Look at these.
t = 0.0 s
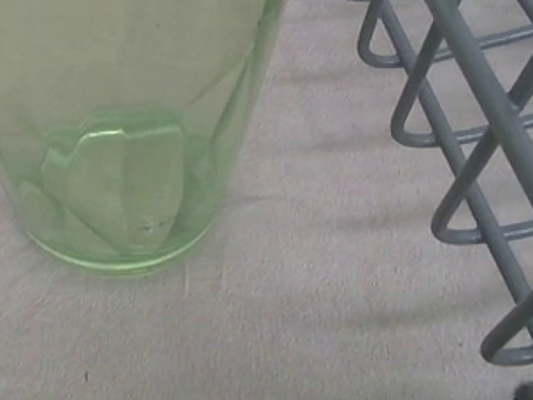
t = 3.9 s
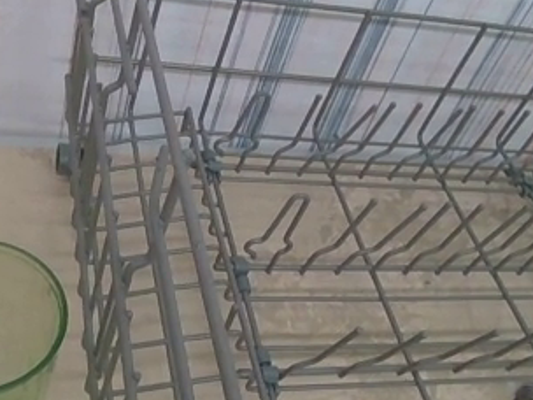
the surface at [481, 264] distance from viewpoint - 0.63 metres
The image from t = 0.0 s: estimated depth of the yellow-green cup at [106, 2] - 0.10 metres
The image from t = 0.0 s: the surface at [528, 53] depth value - 0.25 metres
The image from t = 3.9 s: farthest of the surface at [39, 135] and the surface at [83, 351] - the surface at [39, 135]
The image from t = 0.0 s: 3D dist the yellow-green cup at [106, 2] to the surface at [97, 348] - 0.10 metres
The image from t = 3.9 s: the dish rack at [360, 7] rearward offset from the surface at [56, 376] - 0.18 metres
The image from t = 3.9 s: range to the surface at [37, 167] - 0.55 metres
